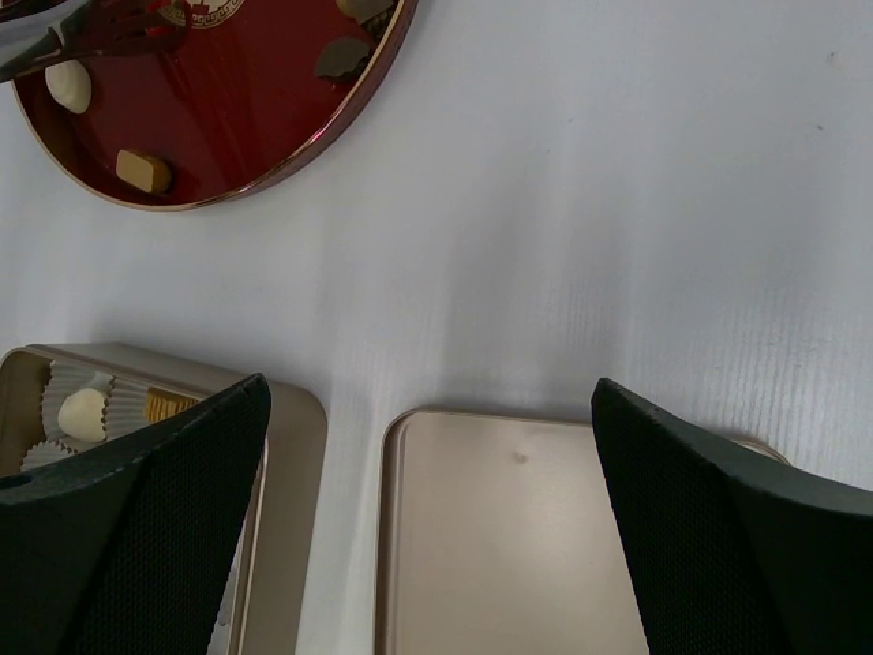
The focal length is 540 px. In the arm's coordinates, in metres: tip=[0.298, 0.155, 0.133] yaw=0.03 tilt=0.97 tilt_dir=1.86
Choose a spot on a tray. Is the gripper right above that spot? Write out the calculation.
Tray: pixel (501, 558)
Where the gripper would land: (518, 375)
Error right in the image ≈ -0.009 m
Error up in the image ≈ -0.090 m
Image right, in the arm's axes = (cos(yaw), sin(yaw)) = (cos(0.03), sin(0.03)) = (1.000, 0.030)
Image up, in the arm's axes = (-sin(yaw), cos(yaw)) = (-0.030, 1.000)
Move = error right * image right + error up * image up = -0.009 * (1.000, 0.030) + (-0.090) * (-0.030, 1.000) = (-0.006, -0.090) m
Goal = tip + move = (0.298, 0.155) + (-0.006, -0.090) = (0.292, 0.065) m
Length of the move = sqrt((-0.006)^2 + (-0.090)^2) = 0.090 m
Lined up (within 0.02 m)? 0.090 >= 0.02, so no
